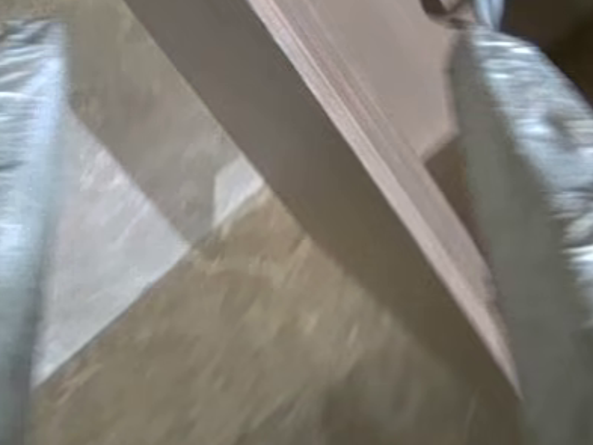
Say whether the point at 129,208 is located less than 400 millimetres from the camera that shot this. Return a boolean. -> False
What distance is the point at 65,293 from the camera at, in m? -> About 0.773 metres.
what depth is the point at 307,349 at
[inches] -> About 26.8 inches.
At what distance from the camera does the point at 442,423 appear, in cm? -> About 58.7 centimetres.
